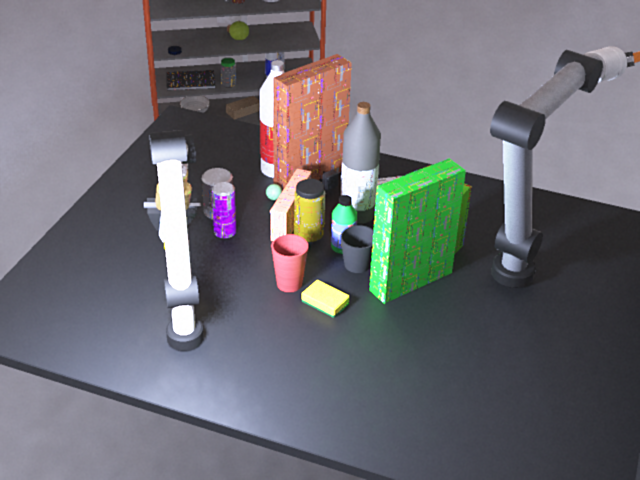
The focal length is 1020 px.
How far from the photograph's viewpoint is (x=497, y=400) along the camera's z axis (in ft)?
6.748

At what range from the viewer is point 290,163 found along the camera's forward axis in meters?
2.532

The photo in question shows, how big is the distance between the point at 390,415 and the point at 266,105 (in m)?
0.891

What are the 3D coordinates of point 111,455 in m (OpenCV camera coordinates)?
(-0.582, 0.601, 2.842)

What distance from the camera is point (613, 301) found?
2.301 metres

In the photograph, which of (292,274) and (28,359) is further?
(292,274)

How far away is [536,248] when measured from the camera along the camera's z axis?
7.534 ft

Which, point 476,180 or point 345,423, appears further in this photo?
point 476,180

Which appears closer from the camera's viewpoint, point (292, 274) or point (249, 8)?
point (292, 274)

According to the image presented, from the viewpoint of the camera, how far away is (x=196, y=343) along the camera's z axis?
7.031ft

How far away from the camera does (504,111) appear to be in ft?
6.490

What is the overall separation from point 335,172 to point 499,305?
577mm

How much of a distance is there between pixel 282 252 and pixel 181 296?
32.0cm

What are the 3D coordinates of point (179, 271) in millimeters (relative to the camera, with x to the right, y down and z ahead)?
(-282, 63, 2041)

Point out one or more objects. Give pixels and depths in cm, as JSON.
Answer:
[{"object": "can", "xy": [224, 209], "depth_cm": 238.8}, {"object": "bottle", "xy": [361, 163], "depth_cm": 239.4}]

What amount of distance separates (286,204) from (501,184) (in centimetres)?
60.6

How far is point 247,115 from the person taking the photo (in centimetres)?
424.8

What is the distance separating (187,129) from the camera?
282.2cm
